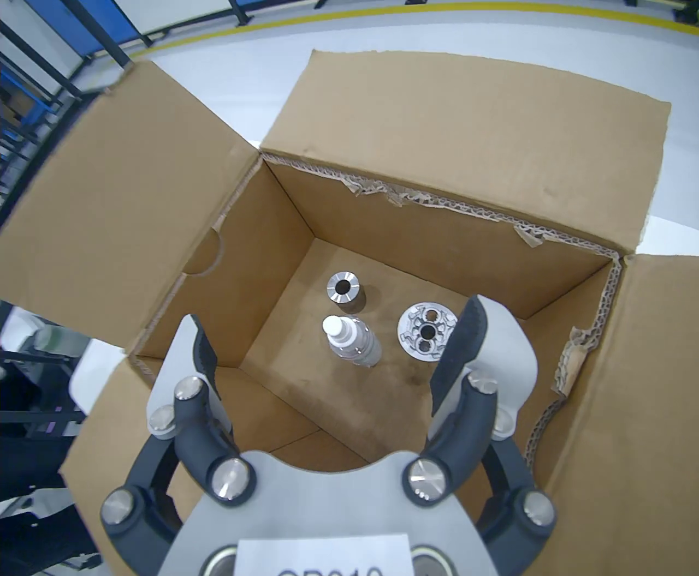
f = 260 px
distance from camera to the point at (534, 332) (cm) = 23.3
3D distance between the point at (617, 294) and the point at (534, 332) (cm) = 10.5
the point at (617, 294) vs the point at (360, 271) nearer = point at (617, 294)
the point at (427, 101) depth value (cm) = 20.1
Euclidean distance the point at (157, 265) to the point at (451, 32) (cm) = 206.3
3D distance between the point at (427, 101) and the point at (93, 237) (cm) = 29.6
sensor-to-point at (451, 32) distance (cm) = 139.0
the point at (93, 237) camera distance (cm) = 21.0
